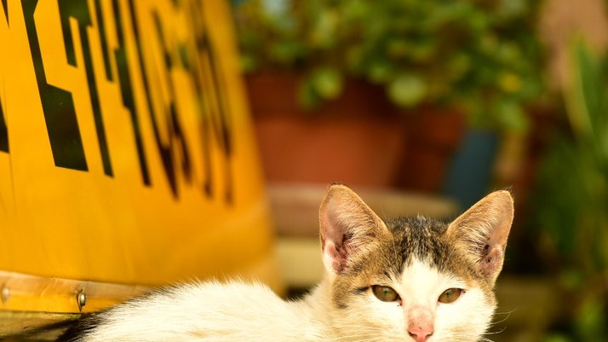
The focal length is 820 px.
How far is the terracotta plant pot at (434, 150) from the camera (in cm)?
244.5
